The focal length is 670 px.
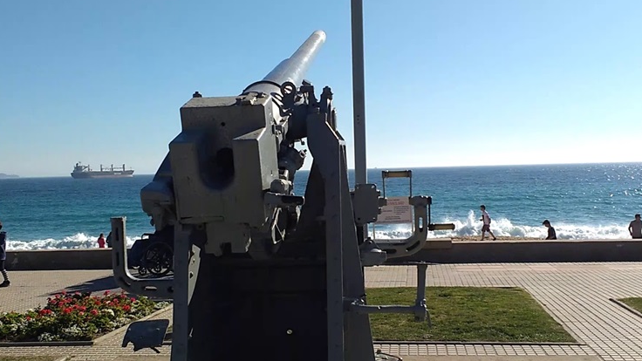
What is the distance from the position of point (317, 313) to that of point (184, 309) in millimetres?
1324

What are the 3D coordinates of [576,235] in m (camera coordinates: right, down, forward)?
(16.37, 3.55, 43.03)

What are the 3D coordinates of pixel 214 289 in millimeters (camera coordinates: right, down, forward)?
(-735, 753, 4633)

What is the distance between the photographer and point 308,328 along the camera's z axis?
16.4ft

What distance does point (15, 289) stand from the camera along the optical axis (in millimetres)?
13203

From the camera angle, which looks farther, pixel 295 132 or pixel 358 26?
pixel 358 26

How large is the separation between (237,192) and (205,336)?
1384 millimetres

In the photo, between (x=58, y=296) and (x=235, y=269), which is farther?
(x=58, y=296)

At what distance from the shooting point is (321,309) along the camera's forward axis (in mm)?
4954

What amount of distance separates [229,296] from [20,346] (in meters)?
4.83

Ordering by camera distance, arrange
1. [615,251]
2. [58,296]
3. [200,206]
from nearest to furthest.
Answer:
[200,206] → [58,296] → [615,251]

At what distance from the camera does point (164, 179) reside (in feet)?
12.0

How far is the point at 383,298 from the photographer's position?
34.2 ft

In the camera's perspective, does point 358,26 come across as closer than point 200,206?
No

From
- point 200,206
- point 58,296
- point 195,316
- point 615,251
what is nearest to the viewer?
point 200,206

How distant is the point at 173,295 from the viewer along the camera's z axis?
4.05 meters

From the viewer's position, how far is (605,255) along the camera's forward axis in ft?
47.9

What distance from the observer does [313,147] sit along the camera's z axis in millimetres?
4267

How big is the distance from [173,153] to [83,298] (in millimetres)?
7734

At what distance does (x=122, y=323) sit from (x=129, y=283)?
530 centimetres

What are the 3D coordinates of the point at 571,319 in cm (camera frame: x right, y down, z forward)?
(331, 183, 884)

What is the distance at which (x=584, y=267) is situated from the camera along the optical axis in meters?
13.7

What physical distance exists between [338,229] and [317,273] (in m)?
0.92
